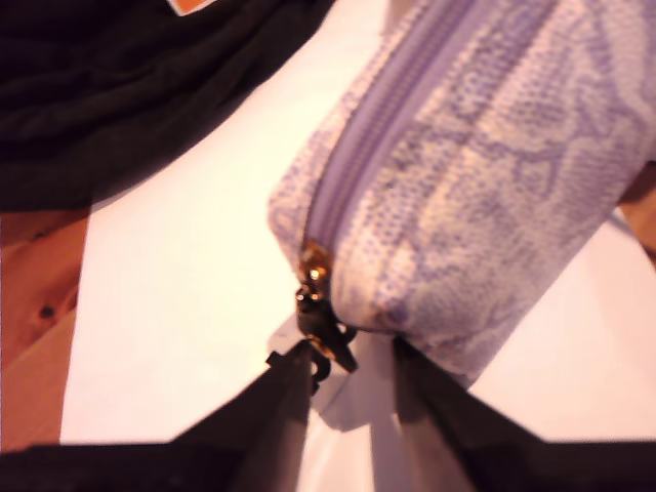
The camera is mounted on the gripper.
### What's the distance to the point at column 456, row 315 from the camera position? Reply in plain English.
The point at column 456, row 315 sits about 9.7cm away.

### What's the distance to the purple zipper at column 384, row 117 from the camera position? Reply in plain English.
The purple zipper at column 384, row 117 sits about 9.0cm away.

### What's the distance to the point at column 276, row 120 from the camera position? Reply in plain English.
The point at column 276, row 120 sits about 21.9cm away.

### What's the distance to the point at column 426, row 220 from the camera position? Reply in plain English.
The point at column 426, row 220 sits about 8.8cm away.

